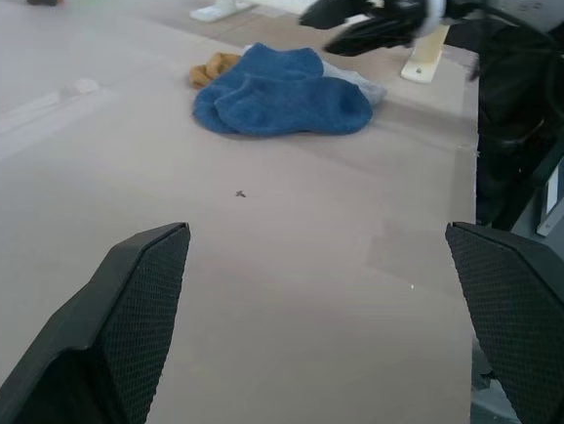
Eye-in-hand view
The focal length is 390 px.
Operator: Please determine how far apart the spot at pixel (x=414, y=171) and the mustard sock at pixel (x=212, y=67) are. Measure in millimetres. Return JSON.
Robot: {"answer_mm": 244}
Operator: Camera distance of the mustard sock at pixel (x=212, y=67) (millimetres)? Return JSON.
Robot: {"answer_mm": 417}
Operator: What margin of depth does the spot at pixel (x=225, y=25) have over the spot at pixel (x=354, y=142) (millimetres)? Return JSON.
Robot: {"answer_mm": 234}
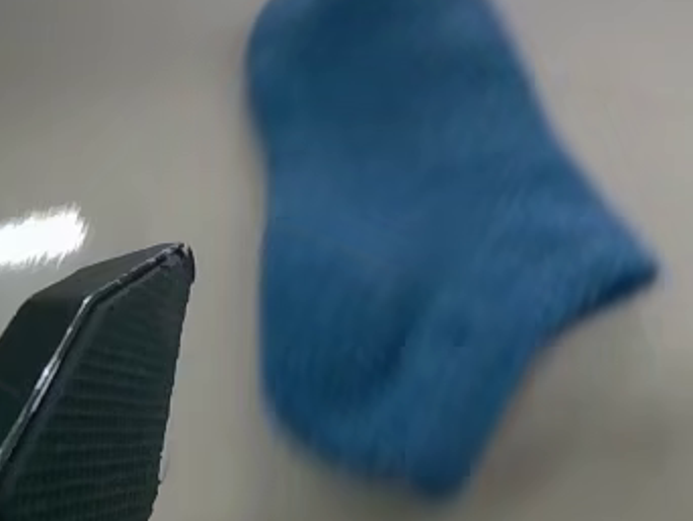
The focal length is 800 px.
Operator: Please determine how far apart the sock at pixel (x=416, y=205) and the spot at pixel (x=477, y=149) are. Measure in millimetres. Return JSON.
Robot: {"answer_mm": 24}
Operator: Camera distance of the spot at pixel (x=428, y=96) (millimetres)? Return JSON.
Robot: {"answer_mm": 208}
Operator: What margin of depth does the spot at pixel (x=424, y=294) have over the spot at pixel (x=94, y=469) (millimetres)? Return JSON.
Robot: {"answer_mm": 95}
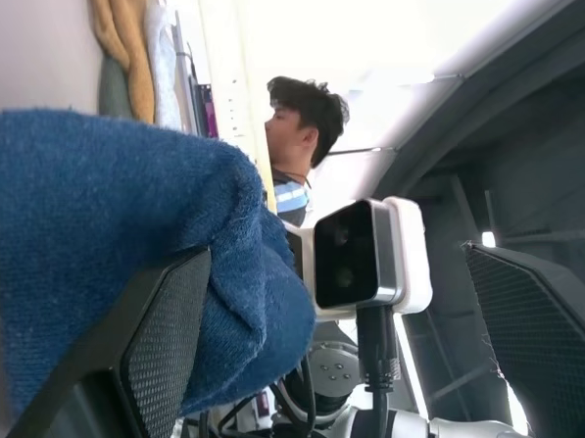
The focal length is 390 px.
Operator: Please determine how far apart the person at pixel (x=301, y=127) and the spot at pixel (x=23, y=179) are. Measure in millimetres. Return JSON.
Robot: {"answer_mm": 933}
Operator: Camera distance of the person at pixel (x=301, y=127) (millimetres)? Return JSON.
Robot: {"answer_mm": 982}
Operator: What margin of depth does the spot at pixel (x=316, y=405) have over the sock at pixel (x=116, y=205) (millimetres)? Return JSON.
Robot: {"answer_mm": 185}
